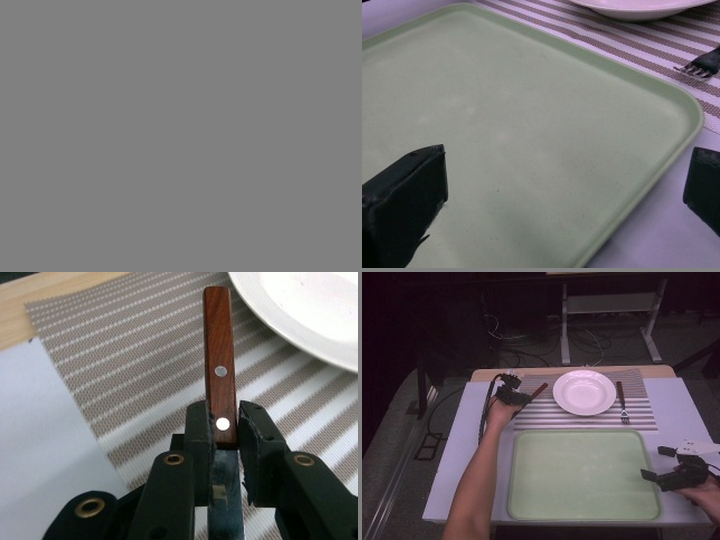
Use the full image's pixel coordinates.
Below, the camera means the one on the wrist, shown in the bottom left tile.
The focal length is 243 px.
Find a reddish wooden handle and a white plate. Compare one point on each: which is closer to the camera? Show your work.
Reddish wooden handle: pixel (219, 343), depth ≈ 10.7 cm
White plate: pixel (345, 317), depth ≈ 21.0 cm
Comparison: 10.7 < 21.0
Answer: reddish wooden handle
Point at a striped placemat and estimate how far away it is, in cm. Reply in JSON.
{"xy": [133, 356], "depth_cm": 17.8}
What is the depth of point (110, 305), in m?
0.197
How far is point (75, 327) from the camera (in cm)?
18.4
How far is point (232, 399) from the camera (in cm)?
9.7
